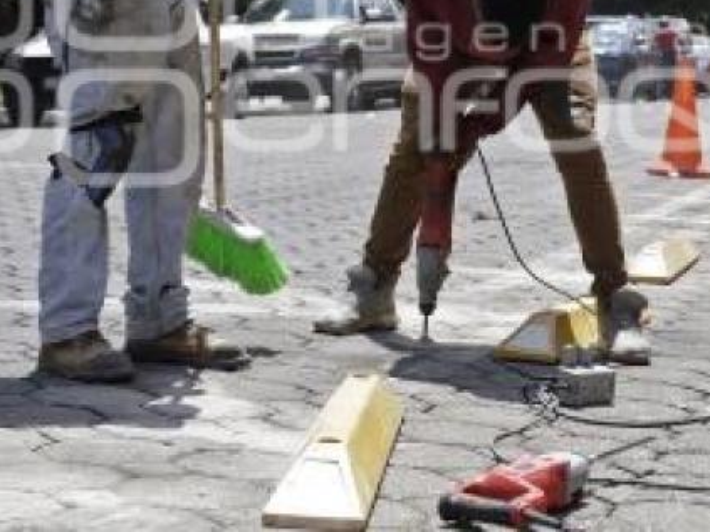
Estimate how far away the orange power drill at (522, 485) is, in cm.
355.5
